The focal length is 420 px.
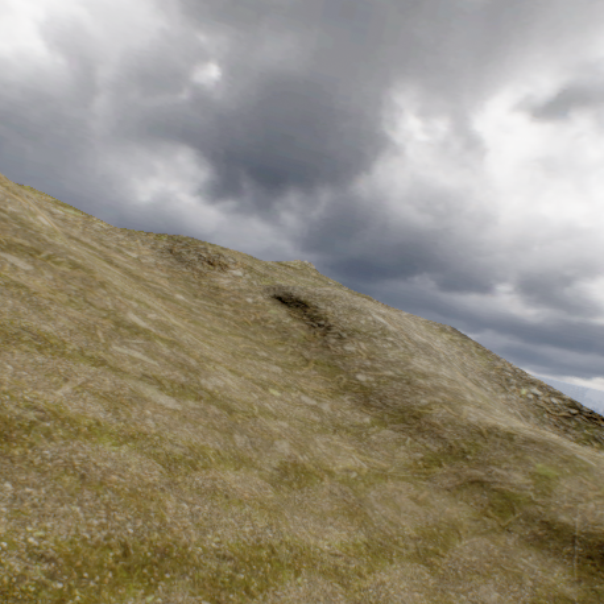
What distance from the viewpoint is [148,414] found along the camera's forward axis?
34.2 ft

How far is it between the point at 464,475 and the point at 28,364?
1439 centimetres

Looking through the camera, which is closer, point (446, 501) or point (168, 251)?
point (446, 501)

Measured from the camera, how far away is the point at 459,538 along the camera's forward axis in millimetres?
11505

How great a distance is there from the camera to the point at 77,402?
359 inches

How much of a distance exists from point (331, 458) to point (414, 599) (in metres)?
5.59

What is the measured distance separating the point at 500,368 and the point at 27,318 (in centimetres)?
4072

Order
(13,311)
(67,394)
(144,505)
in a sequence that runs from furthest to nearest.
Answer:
(13,311)
(67,394)
(144,505)

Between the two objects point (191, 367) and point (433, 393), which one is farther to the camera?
point (433, 393)

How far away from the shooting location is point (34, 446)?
288 inches

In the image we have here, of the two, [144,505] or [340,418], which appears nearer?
[144,505]

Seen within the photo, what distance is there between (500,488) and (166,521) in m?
12.1

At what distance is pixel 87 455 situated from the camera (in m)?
7.75

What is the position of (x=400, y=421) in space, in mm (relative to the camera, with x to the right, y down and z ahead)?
(4460, 5494, 18577)

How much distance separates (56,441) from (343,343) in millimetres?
20316

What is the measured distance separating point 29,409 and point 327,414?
12.1 meters

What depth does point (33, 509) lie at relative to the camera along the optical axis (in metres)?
6.25

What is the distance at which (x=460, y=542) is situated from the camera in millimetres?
11324

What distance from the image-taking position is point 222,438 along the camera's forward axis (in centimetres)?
1150

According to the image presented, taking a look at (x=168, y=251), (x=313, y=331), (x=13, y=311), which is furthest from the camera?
(x=168, y=251)

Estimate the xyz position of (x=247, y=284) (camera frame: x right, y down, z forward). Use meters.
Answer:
(-4.92, -1.35, 38.62)

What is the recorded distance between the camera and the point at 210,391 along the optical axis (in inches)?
543

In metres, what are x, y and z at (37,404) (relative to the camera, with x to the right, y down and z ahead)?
(-5.22, 2.06, 8.21)
